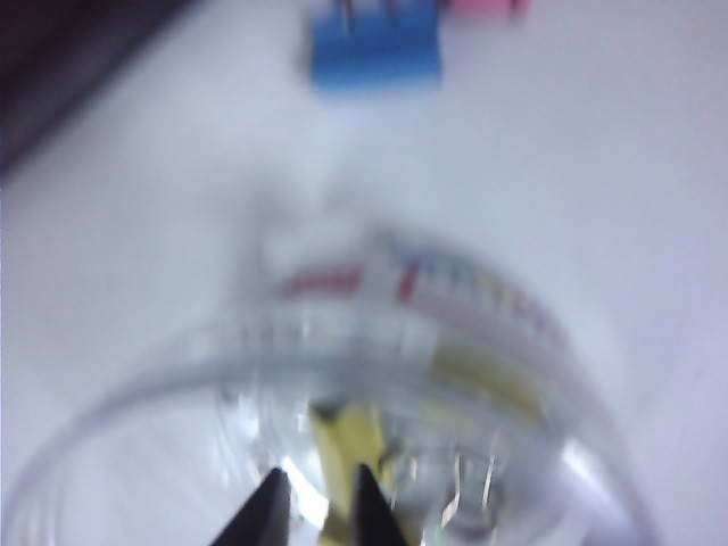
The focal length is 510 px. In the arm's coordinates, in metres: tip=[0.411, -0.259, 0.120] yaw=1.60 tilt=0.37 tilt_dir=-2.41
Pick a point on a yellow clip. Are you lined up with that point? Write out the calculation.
Yellow clip: pixel (341, 439)
Where the gripper would land: (369, 400)
Error right in the image ≈ -0.006 m
Error up in the image ≈ -0.012 m
Image right, in the arm's axes = (cos(yaw), sin(yaw)) = (cos(1.60), sin(1.60)) = (-0.029, 1.000)
Image up, in the arm's axes = (-sin(yaw), cos(yaw)) = (-1.000, -0.029)
Move = error right × image right + error up × image up = -0.006 × (-0.029, 1.000) + (-0.012) × (-1.000, -0.029) = (0.012, -0.006) m
Target = tip + move = (0.411, -0.259) + (0.012, -0.006) = (0.423, -0.265) m
Distance to move = √(0.012² + (-0.006)²) = 0.013 m
Lined up (within 0.02 m)? 0.013 < 0.02, so yes
